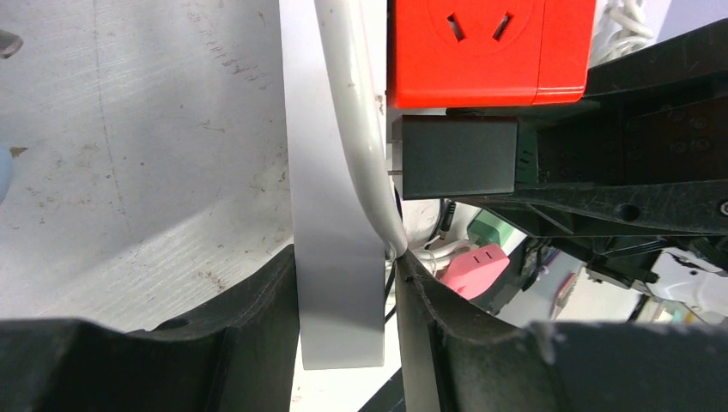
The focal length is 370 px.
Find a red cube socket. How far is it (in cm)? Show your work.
Position in the image: (486, 51)
Edge pixels: (393, 54), (588, 54)
Apparent span = 588 - 393 = 195 px
True span ≈ 5.6 cm
Distance = focal length × true span / apparent span = 370 × 5.6 / 195 = 10.6 cm
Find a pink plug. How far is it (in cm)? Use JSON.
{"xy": [476, 268], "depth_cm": 29.8}
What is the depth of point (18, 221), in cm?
11.7
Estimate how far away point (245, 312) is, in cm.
8.2
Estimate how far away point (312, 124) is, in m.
0.109
